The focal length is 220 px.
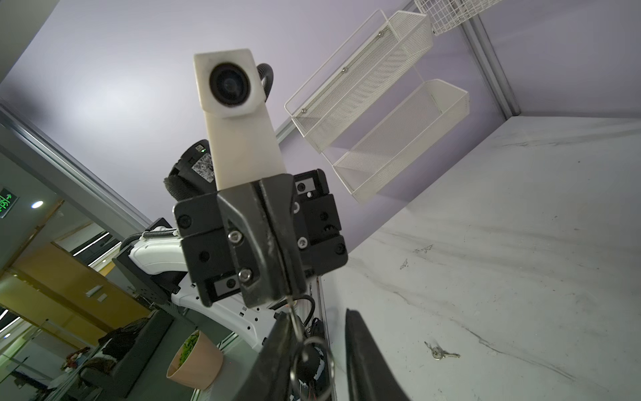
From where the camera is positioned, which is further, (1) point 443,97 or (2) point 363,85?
(1) point 443,97

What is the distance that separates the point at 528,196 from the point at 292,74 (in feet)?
1.87

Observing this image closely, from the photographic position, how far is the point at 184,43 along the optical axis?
1.795 ft

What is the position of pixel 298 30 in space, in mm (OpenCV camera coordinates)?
(-45, -376, 552)

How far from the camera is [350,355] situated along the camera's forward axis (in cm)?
7.5

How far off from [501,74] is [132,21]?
0.94 metres

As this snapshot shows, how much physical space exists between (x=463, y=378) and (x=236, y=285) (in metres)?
0.36

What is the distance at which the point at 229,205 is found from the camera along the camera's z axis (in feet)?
0.35

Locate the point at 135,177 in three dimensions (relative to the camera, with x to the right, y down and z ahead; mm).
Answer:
(-515, -43, 638)

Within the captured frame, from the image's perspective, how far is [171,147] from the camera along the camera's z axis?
0.62 meters

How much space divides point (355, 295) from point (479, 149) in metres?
0.50

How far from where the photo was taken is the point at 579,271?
30.8 centimetres

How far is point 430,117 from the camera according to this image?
0.61 m

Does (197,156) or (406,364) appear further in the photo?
(406,364)

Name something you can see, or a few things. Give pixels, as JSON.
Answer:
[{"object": "key", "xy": [307, 358]}]

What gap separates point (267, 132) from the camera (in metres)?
0.14

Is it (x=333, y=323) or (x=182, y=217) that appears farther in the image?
(x=333, y=323)

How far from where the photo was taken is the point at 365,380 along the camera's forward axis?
60 mm
